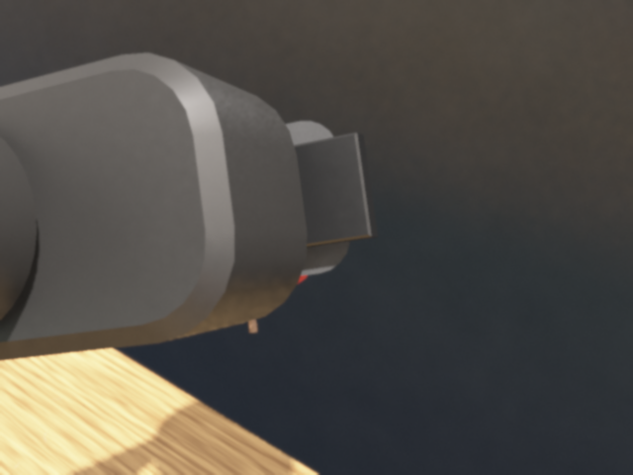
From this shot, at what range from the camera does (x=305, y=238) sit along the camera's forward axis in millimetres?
157

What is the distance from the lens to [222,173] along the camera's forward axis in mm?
126

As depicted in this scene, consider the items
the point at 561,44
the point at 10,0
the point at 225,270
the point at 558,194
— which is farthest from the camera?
the point at 10,0

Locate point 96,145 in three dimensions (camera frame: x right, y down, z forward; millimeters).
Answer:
(-38, -16, 131)

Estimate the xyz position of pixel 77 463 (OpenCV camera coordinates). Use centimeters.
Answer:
(-12.2, 11.6, 38.9)

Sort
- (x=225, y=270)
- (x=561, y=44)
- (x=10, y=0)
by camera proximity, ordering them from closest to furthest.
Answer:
(x=225, y=270) → (x=561, y=44) → (x=10, y=0)

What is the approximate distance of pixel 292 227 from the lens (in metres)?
0.150

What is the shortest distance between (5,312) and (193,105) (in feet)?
0.161

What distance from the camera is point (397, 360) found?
656 mm

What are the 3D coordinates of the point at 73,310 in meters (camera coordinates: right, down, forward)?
(-0.042, 0.013, 0.132)

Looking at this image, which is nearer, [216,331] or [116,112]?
[116,112]

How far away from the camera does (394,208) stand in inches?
23.18

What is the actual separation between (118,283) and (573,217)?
0.417 metres

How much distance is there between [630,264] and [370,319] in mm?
237

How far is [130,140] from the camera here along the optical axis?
12.8 cm

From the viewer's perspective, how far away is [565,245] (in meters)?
0.507

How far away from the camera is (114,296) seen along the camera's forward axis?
0.129 meters

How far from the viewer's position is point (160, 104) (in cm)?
12.6

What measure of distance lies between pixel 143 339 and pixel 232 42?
0.530 metres

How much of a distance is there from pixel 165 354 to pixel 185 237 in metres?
0.812

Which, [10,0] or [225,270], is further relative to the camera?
[10,0]

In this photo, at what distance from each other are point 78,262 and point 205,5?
1.770ft
